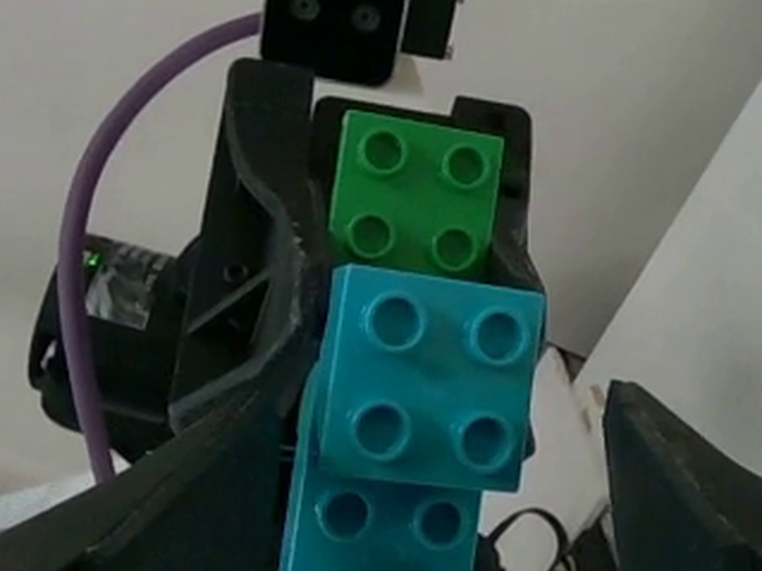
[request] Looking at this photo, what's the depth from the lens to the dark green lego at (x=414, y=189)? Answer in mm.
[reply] 182
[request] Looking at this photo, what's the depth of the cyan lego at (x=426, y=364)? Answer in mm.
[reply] 152
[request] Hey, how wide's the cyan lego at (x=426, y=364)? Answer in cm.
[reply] 3.4
